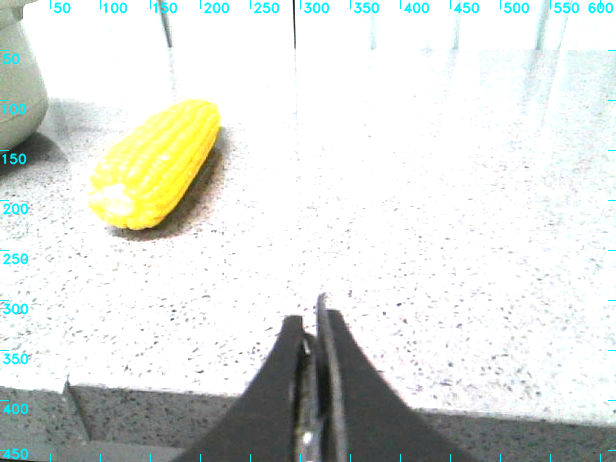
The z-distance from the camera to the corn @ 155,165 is 27.0 cm.
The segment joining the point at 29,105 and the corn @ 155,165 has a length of 17.4 cm.
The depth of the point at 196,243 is 27.5 cm.
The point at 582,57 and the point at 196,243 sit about 63.1 cm from each other.
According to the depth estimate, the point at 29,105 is 37.1 cm from the camera.
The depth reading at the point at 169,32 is 74.4 cm.
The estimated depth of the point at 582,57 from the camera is 65.7 cm.
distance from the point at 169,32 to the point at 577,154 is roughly 61.1 cm
